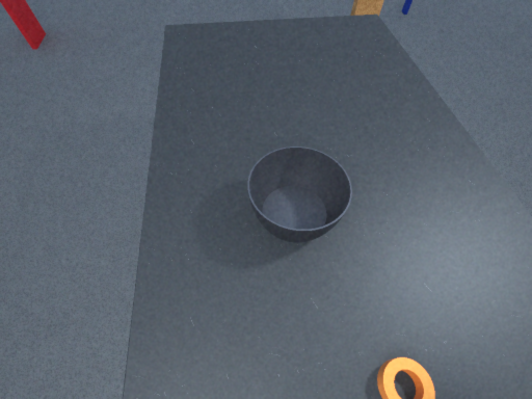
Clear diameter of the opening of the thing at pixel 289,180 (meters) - 0.139 m
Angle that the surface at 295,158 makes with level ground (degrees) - 82°
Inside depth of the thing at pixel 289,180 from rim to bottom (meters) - 0.074 m
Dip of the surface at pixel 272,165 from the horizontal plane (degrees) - 80°
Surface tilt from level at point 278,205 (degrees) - 0°
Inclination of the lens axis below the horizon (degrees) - 57°
